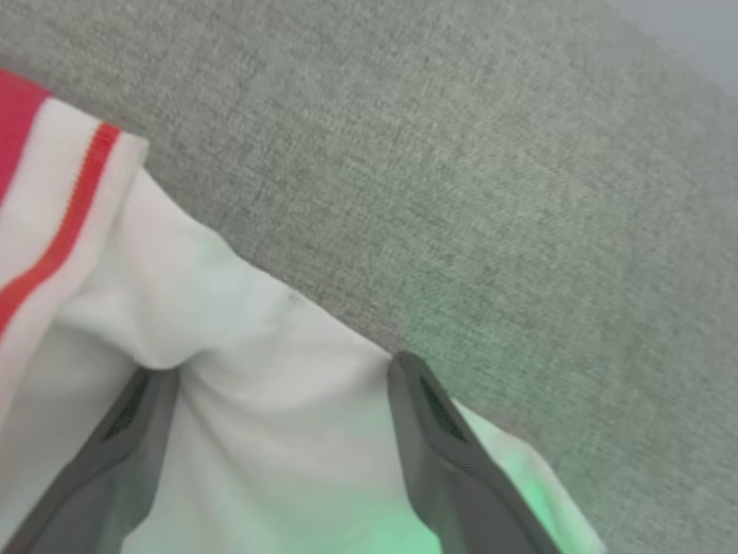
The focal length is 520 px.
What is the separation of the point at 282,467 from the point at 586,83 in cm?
12.5

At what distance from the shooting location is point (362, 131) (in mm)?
123

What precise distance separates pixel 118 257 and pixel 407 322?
66 mm

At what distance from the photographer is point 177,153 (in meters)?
0.105

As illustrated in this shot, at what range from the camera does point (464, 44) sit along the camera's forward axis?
0.136 meters

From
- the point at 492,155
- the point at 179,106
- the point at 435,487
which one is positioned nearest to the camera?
the point at 435,487

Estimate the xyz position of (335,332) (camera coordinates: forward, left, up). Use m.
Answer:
(0.107, 0.007, -0.011)

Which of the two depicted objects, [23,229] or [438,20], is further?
[438,20]

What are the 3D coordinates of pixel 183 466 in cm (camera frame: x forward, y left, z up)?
(9.7, 3.5, -3.7)

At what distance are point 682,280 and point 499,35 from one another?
0.083 meters

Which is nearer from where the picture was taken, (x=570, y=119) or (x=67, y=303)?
(x=67, y=303)

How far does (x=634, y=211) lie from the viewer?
0.506 ft

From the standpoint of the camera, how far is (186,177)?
0.346ft

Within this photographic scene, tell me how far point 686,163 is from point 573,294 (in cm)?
5.5

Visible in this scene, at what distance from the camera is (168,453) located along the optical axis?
96 mm

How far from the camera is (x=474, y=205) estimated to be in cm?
13.4

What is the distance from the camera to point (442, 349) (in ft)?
0.421

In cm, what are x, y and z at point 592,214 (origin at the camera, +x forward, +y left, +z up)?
(14.8, -5.6, 1.6)

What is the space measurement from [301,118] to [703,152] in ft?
0.394

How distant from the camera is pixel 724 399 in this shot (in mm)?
166

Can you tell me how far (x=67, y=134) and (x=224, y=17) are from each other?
4.4 centimetres

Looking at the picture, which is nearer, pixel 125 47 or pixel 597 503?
pixel 125 47

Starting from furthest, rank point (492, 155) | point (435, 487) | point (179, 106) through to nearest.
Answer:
point (492, 155)
point (179, 106)
point (435, 487)
